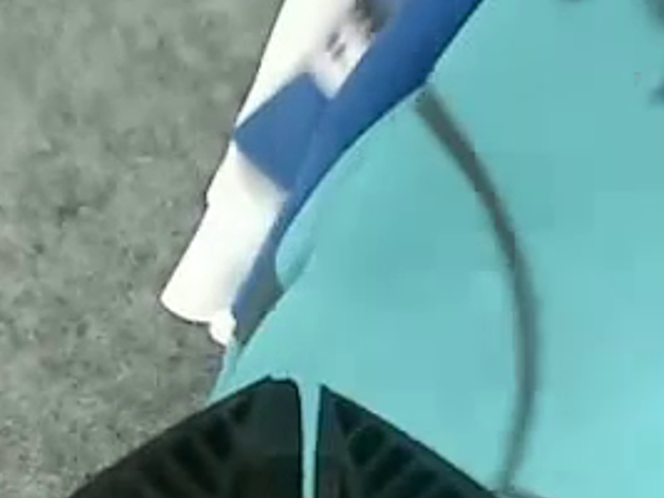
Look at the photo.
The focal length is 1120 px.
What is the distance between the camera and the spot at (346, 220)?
0.139 meters

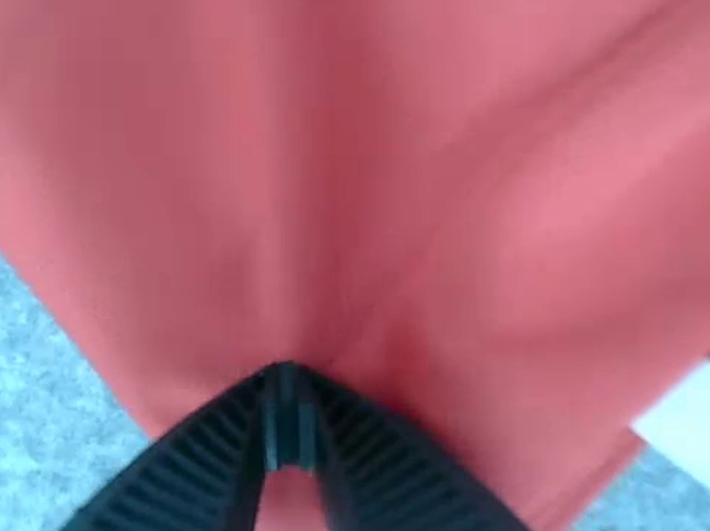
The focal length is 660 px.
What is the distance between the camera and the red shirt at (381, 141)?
0.121 meters

